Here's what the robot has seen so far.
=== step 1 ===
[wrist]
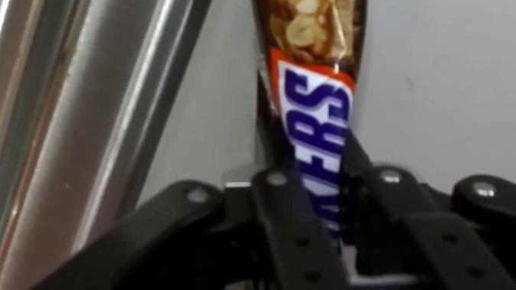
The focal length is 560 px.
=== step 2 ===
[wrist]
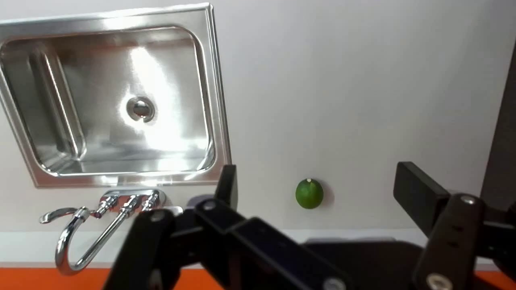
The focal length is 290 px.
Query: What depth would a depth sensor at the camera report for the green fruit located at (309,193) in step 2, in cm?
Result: In camera coordinates, the green fruit located at (309,193) in step 2 has a depth of 61.1 cm.
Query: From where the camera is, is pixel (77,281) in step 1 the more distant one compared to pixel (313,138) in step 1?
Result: nope
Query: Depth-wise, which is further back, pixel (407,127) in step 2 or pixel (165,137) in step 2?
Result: Depth comparison of pixel (407,127) in step 2 and pixel (165,137) in step 2: the farther is pixel (165,137) in step 2.
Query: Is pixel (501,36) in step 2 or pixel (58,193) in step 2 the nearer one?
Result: Depth-wise, of pixel (501,36) in step 2 and pixel (58,193) in step 2, the nearer is pixel (501,36) in step 2.
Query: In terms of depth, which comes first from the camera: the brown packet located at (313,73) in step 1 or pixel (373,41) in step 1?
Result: When the brown packet located at (313,73) in step 1 and pixel (373,41) in step 1 are compared by distance to the camera, the closer is the brown packet located at (313,73) in step 1.
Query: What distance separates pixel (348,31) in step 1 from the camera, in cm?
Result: From where the picture was taken, pixel (348,31) in step 1 is about 13.8 cm away.
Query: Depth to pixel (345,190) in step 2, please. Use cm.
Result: The depth at pixel (345,190) in step 2 is 64.1 cm.
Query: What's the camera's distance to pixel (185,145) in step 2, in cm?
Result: Pixel (185,145) in step 2 has a depth from the camera of 73.5 cm.
